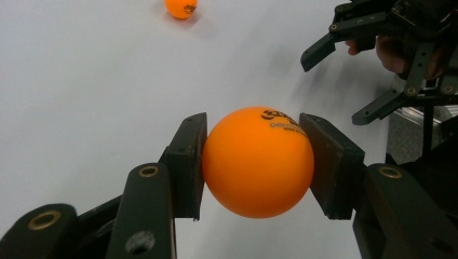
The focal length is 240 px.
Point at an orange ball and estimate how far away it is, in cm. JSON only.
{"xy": [258, 160], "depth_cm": 7.7}
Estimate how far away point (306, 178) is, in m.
0.082
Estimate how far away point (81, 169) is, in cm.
19.7
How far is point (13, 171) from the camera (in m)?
0.187
